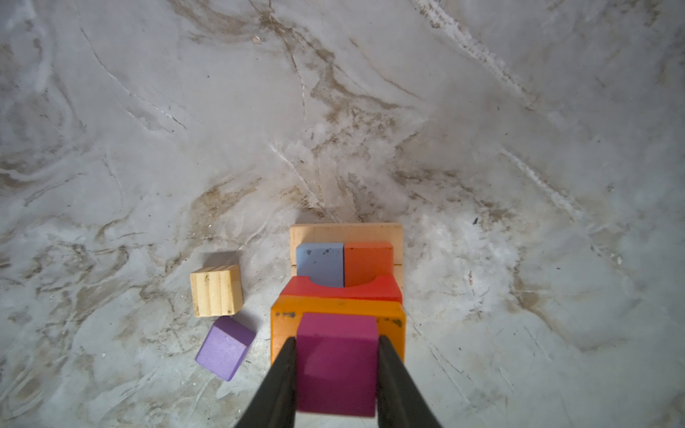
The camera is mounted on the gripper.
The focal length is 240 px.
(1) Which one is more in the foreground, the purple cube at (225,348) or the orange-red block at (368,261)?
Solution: The orange-red block
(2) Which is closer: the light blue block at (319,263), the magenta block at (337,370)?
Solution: The magenta block
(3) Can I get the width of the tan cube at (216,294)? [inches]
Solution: 1.3 inches
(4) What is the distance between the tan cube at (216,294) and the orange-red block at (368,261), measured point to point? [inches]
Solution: 4.3 inches
